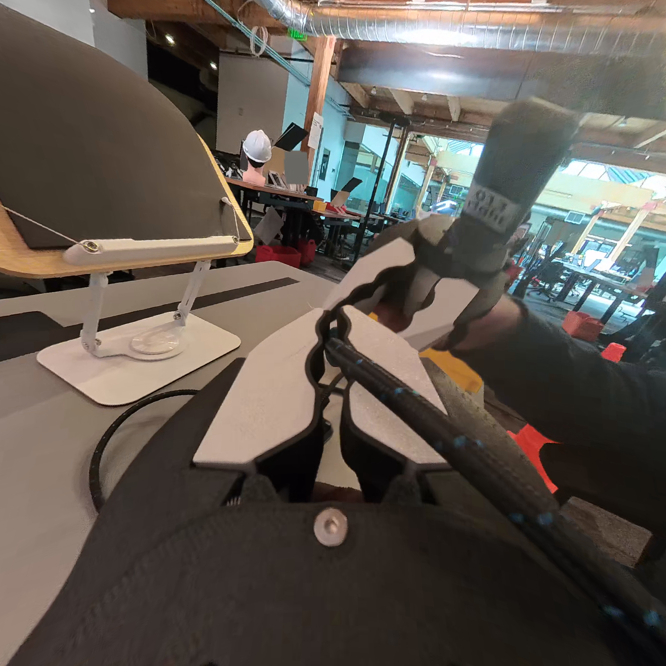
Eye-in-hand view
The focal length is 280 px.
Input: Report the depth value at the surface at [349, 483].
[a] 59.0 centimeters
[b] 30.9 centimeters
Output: b
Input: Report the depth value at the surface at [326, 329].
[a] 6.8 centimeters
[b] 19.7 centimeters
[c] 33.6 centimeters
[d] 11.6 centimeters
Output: d
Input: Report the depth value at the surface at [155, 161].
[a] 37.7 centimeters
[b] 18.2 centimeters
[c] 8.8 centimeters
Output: a
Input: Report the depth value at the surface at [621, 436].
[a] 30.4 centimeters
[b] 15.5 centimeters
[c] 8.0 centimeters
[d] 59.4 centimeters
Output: a
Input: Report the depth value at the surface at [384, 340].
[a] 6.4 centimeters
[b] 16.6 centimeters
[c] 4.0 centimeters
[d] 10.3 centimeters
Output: d
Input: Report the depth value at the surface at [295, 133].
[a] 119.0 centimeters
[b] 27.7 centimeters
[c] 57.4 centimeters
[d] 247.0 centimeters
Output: d
